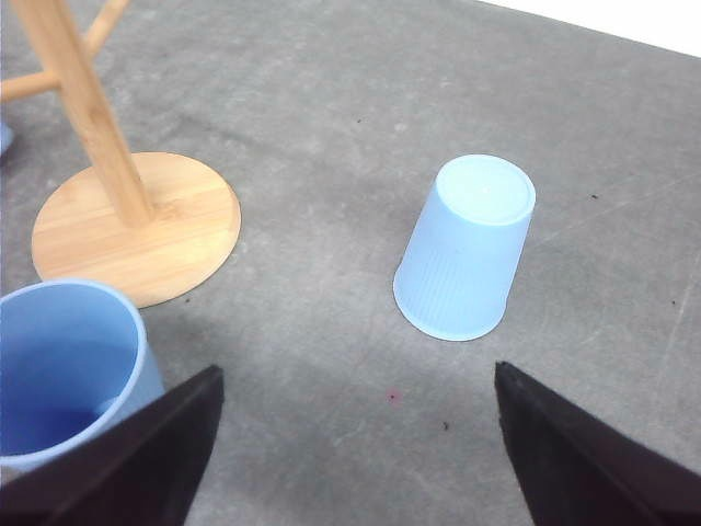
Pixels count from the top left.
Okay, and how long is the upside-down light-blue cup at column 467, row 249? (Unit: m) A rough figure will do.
Approximately 0.13 metres
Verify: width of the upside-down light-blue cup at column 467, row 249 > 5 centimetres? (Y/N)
Y
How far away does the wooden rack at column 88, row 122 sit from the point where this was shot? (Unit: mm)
Approximately 287 millimetres
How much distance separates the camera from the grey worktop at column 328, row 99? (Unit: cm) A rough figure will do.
Approximately 50 centimetres
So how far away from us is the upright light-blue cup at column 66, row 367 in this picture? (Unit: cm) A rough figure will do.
Approximately 26 centimetres
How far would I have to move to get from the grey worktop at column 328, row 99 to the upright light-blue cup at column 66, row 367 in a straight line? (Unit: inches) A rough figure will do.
Approximately 13 inches
